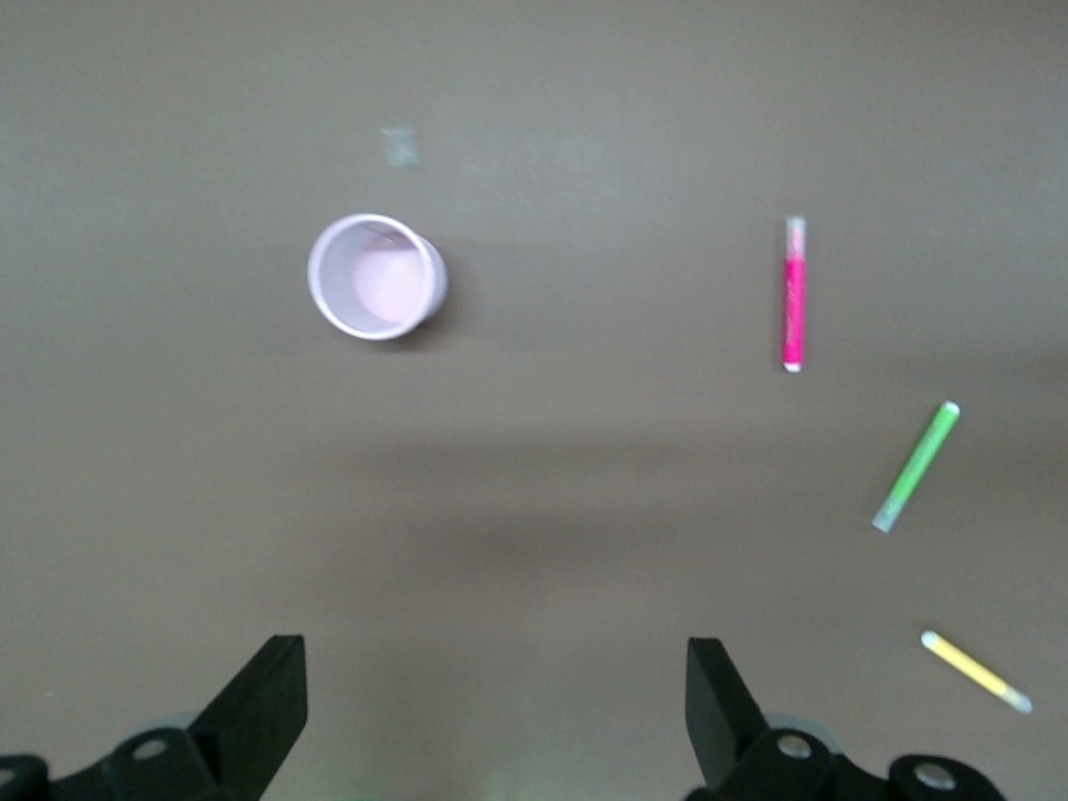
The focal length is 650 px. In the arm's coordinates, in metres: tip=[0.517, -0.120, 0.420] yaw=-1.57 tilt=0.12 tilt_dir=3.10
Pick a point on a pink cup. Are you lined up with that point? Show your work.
Pink cup: at (379, 277)
Going straight down, the gripper lands at: (530, 379)
Offset right in the picture ≈ -0.127 m
Offset up in the picture ≈ 0.091 m
Picture right, in the arm's axes = (cos(yaw), sin(yaw)) = (cos(-1.57), sin(-1.57)) = (0.001, -1.000)
Picture up, in the arm's axes = (-sin(yaw), cos(yaw)) = (1.000, 0.001)
Move = offset right × picture right + offset up × picture up = -0.127 × (0.001, -1.000) + 0.091 × (1.000, 0.001) = (0.091, 0.127) m
Goal = tip + move = (0.517, -0.120) + (0.091, 0.127) = (0.608, 0.007) m
Distance to move = √(0.091² + 0.127²) = 0.156 m
Lined up (within 0.02 m)? 0.156 ≥ 0.02, so no
